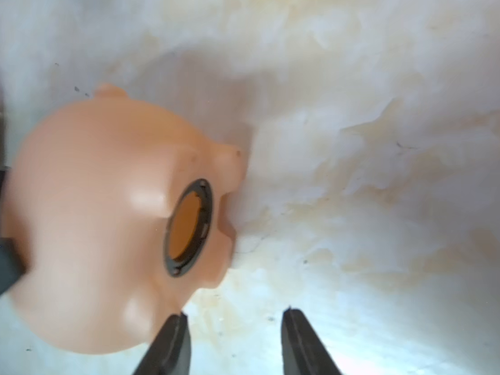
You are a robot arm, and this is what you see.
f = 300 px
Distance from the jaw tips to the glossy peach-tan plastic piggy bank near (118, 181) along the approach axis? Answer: about 1.3 inches
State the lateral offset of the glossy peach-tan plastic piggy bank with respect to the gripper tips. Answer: left 1.7 inches
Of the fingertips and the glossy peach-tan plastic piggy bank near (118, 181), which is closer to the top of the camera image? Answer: the glossy peach-tan plastic piggy bank near (118, 181)
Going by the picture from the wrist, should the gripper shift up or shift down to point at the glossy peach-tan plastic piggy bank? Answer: up
